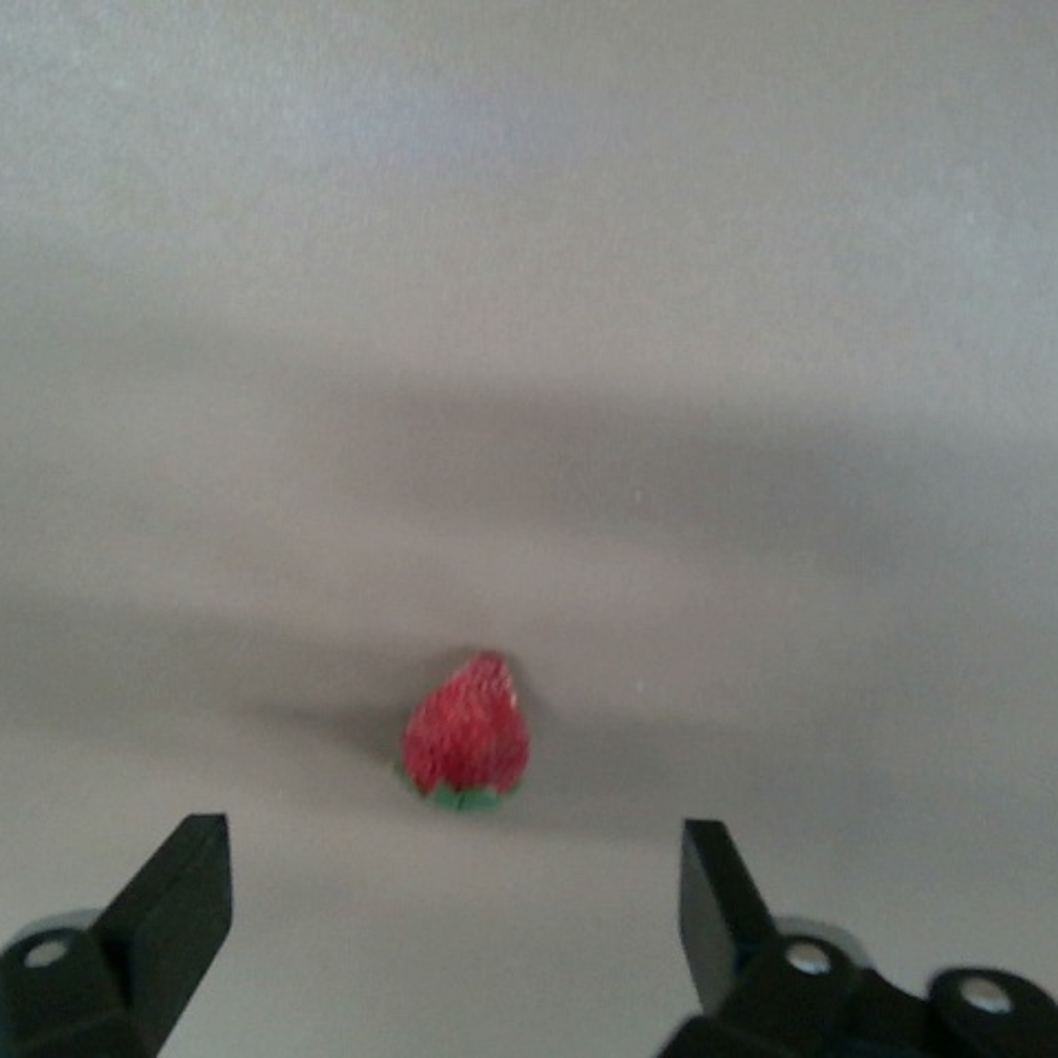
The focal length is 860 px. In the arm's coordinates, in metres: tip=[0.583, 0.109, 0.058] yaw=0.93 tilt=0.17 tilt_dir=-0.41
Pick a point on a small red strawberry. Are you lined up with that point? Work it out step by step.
Small red strawberry: at (466, 739)
Where the gripper would land: (465, 745)
Gap right in the picture ≈ 0.001 m
Gap up in the picture ≈ 0.001 m
Picture right, in the arm's axes = (cos(yaw), sin(yaw)) = (cos(0.93), sin(0.93)) = (0.598, 0.802)
Picture up, in the arm's axes = (-sin(yaw), cos(yaw)) = (-0.802, 0.598)
Move = gap right × picture right + gap up × picture up = 0.001 × (0.598, 0.802) + 0.001 × (-0.802, 0.598) = (0.000, 0.001) m
Target = tip + move = (0.583, 0.109) + (0.000, 0.001) = (0.583, 0.110) m
Length of the move = √(0.000² + 0.001²) = 0.001 m
Lined up (within 0.02 m)? 0.001 < 0.02, so yes
